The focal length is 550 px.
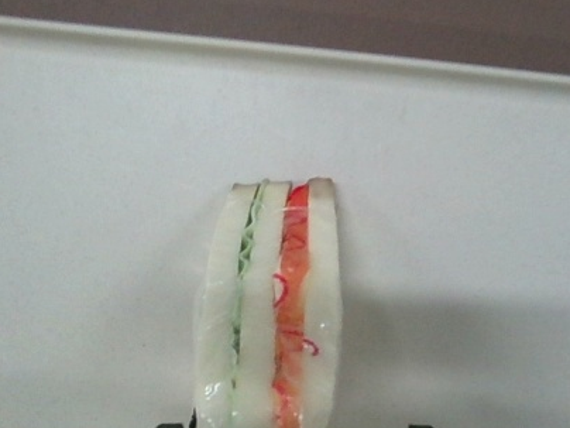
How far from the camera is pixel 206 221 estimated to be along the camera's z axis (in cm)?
25.0

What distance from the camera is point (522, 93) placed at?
24.2 centimetres

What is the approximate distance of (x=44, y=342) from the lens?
255 mm

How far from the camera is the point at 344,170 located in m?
0.246

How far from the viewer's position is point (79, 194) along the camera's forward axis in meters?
0.253

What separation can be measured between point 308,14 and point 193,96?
2.41 inches

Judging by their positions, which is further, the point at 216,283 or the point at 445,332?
the point at 445,332

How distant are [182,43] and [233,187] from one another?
64 mm

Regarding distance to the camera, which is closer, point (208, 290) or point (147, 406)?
point (208, 290)

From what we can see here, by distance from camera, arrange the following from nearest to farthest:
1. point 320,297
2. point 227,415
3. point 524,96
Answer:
point 227,415 < point 320,297 < point 524,96

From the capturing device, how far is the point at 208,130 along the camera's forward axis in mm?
249

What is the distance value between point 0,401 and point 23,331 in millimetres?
35

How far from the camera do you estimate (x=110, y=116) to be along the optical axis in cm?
25.1

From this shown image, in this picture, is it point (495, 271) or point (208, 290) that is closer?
point (208, 290)

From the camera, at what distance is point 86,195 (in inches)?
9.94

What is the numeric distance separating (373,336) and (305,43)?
13.4 centimetres

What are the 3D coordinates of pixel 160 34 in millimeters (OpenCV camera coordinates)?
(-52, -75, 248)

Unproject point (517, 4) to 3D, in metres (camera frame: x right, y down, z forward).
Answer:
(0.103, -0.092, 0.243)

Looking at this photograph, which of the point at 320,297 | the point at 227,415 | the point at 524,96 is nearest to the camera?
the point at 227,415

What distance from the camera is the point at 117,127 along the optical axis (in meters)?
0.251

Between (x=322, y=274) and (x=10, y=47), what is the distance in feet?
0.550

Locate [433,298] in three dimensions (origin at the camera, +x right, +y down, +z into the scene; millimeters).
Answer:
(69, 39, 245)

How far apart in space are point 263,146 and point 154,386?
12.0 centimetres
